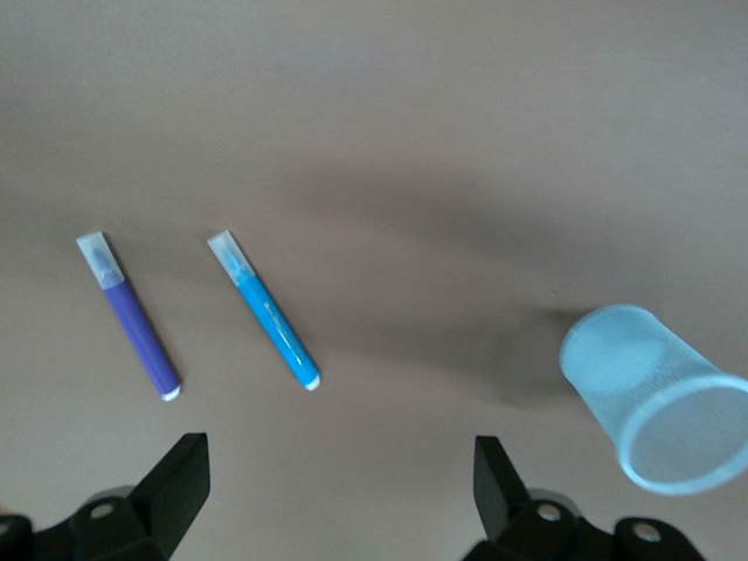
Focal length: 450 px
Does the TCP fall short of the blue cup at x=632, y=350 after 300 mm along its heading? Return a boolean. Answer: false
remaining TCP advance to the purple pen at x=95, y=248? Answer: 140 mm or so.
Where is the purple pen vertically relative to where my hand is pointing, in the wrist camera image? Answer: Around 66 mm up, I think.
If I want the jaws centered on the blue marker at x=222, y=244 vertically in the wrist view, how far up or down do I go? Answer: I'd say 68 mm up.
